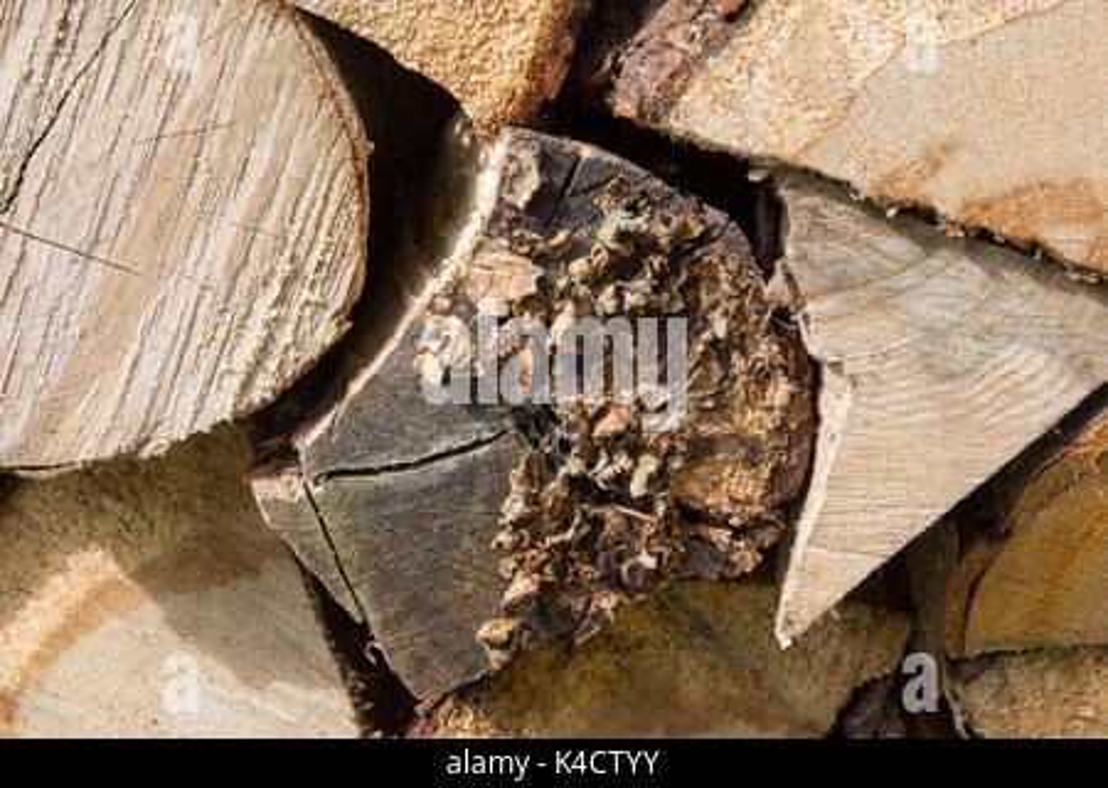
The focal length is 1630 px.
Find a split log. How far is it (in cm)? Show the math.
Pixel: (557, 449)
Endpoints: (375, 636), (730, 222)
Size in pixels = sqrt((730 - 375)^2 + (636 - 222)^2) = 545 px
Physical size ≈ 13.0 cm
Distance = focal length * physical size / size in pixels = 1630 * 13.0 / 545 = 38.9 cm
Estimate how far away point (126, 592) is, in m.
0.442
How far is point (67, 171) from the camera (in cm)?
37.4
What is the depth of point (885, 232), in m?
0.378
